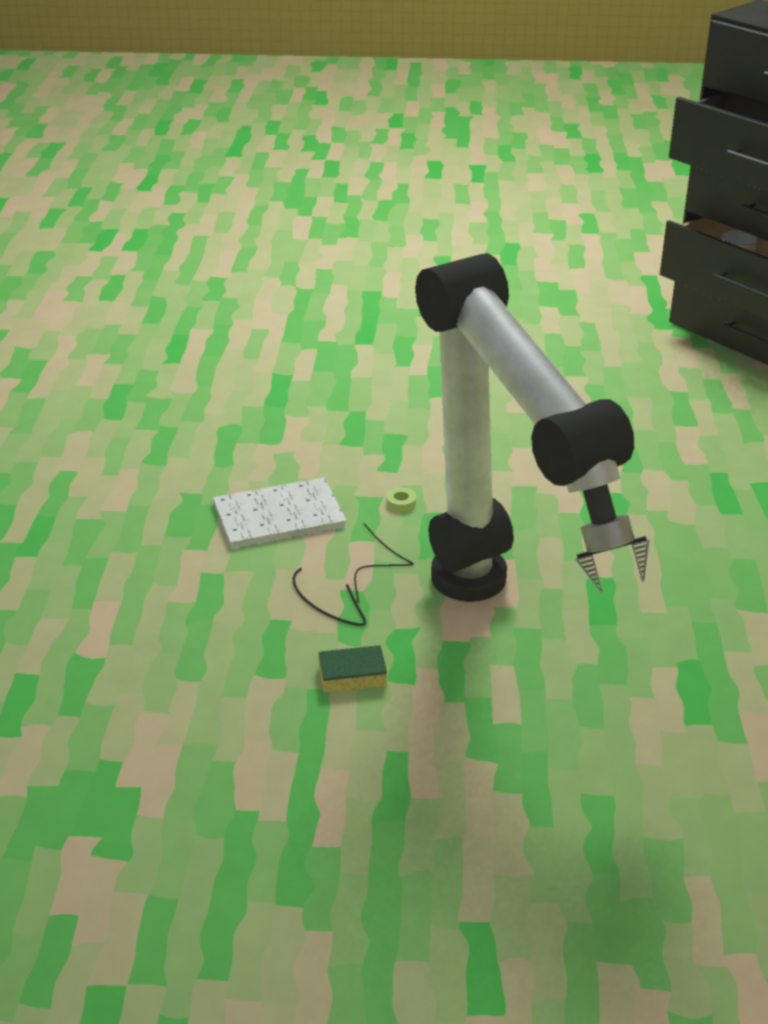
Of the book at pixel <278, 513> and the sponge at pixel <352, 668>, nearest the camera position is the sponge.
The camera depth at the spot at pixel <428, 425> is 3.0 metres.
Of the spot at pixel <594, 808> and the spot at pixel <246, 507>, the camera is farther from the spot at pixel <246, 507>.
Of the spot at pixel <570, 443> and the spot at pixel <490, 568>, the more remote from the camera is the spot at pixel <490, 568>.
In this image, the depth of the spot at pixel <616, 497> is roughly 2.8 metres.
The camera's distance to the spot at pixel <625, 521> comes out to 2.1 metres.
